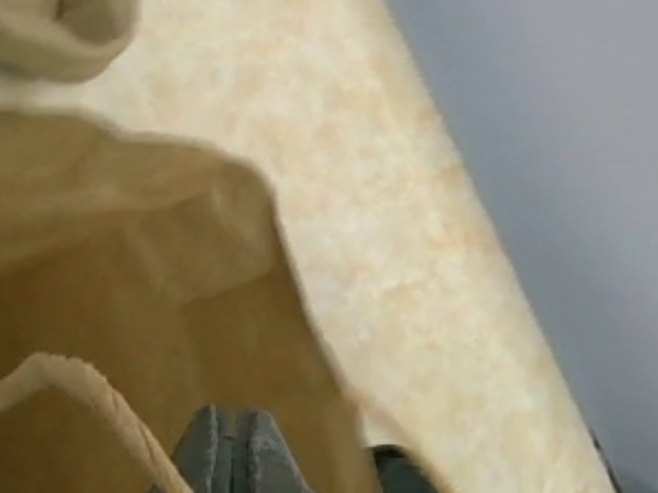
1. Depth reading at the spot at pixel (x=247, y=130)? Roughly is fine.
Looks like 666mm.
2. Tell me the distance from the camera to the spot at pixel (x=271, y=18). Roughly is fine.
Close to 723mm.
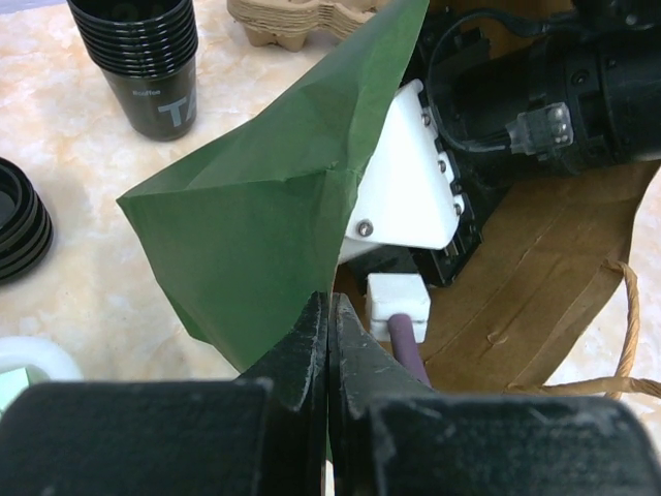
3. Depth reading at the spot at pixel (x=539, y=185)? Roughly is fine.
Looks like 215mm.
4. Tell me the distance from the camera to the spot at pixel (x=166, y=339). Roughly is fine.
Close to 346mm.
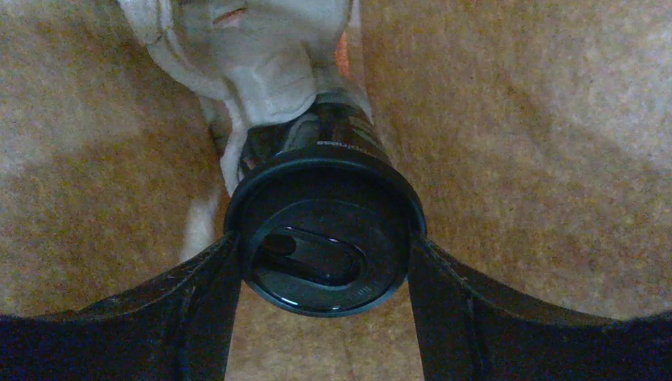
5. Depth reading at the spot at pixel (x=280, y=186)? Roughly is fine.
Looks like 137mm.
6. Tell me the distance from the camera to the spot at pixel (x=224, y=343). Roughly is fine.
Close to 117mm.
